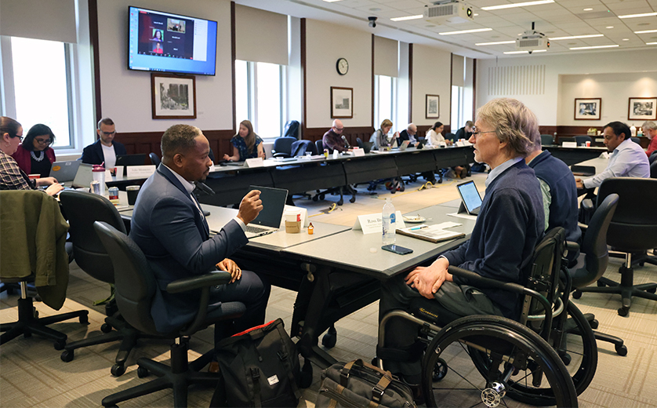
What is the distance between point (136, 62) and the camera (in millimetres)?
7426

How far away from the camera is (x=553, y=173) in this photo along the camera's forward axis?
8.45 feet

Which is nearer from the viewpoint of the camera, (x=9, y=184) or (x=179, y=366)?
(x=179, y=366)

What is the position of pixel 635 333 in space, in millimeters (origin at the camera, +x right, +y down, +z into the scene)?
(1917, 810, 3176)

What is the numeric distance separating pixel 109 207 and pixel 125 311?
0.64 m

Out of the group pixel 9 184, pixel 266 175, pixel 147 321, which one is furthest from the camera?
pixel 266 175

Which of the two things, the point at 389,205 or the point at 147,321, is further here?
the point at 389,205

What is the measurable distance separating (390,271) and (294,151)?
22.1 feet

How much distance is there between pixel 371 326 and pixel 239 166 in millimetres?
3638

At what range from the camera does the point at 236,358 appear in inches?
86.2

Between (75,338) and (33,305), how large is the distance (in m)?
0.53

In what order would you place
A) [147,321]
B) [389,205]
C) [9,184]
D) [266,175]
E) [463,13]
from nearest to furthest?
[147,321] < [389,205] < [9,184] < [266,175] < [463,13]

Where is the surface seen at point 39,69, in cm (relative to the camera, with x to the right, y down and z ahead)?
(-391, -182, 689)

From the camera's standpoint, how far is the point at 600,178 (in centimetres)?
459

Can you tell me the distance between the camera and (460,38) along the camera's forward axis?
12422 mm

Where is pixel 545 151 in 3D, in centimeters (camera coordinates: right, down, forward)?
(123, -30, 288)

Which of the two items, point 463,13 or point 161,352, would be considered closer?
point 161,352

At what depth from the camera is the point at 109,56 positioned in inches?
283

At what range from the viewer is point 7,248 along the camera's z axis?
2748mm

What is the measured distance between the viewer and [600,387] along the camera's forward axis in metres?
2.51

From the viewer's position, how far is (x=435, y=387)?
2.50m

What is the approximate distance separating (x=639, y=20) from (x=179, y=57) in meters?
8.74

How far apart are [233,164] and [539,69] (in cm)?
1271
